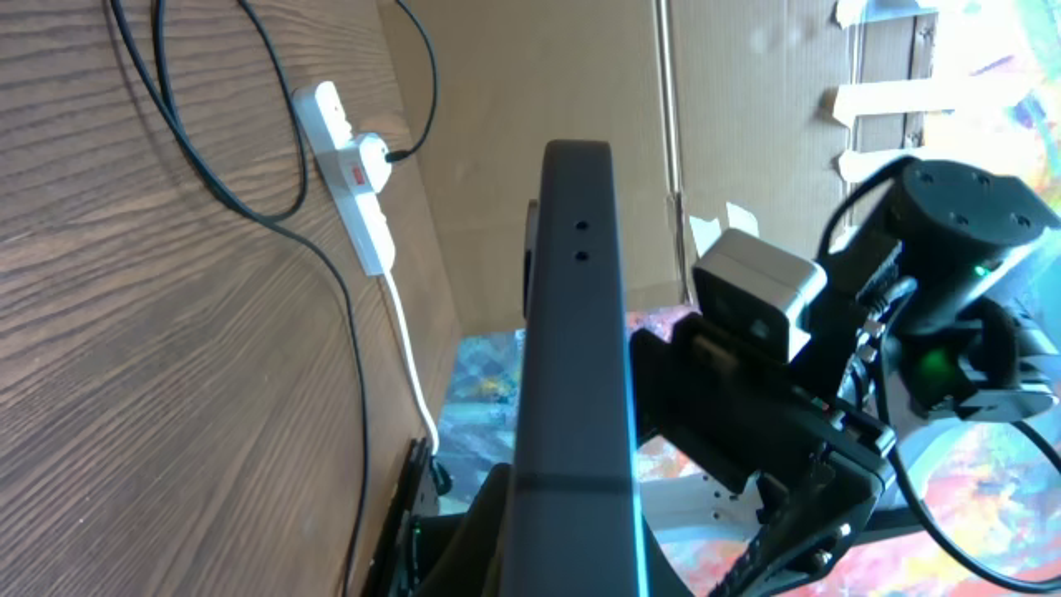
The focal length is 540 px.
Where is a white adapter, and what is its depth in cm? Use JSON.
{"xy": [352, 156], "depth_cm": 51.7}
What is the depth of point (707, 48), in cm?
85.9
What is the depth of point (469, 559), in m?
0.08
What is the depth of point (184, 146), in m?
0.33
